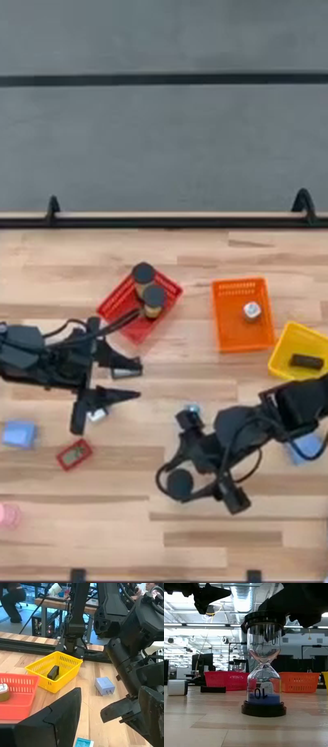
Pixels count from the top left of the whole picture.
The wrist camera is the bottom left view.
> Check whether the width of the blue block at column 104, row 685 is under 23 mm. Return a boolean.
false
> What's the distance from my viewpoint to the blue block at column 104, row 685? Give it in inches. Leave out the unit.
18.0
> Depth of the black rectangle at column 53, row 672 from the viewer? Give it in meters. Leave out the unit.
0.465
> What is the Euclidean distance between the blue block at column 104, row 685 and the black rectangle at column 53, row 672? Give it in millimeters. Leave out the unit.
167
